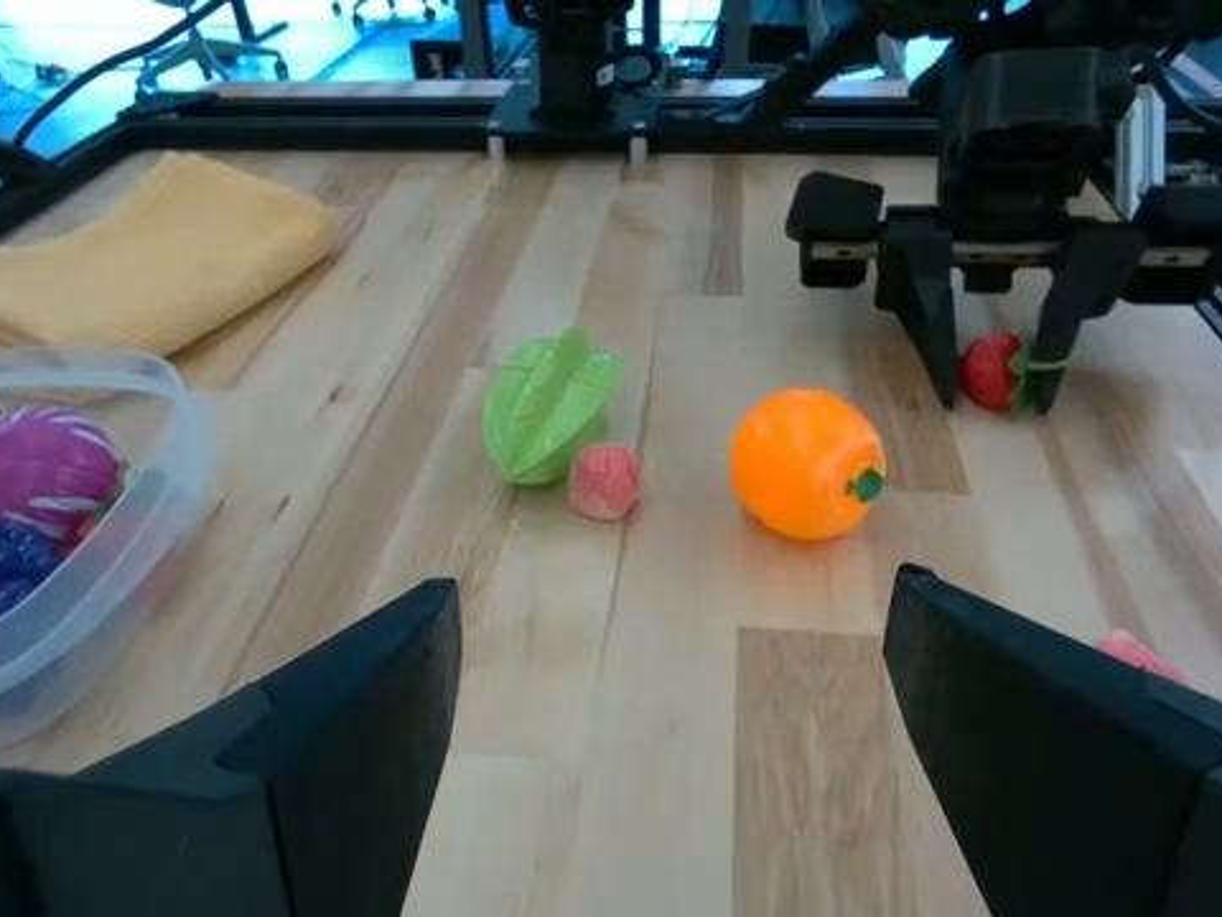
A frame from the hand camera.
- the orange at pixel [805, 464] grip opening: 6 cm
